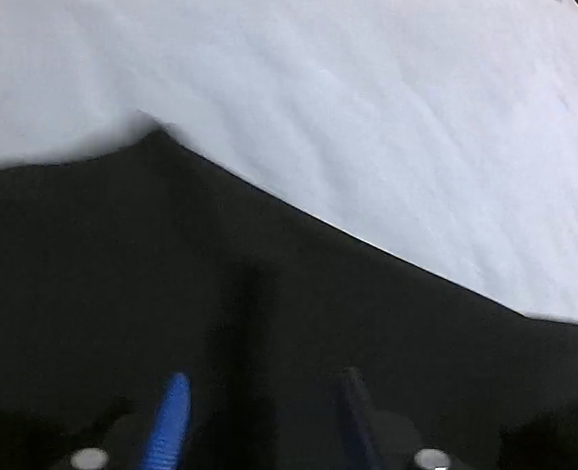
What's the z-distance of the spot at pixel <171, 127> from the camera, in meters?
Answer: 0.239 meters
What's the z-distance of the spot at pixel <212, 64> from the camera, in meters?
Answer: 0.280 meters
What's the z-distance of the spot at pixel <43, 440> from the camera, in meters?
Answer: 0.121 meters
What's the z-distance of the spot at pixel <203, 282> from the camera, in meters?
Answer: 0.186 meters
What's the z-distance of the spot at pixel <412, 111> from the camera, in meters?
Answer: 0.346 meters
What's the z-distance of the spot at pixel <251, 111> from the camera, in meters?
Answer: 0.270 meters
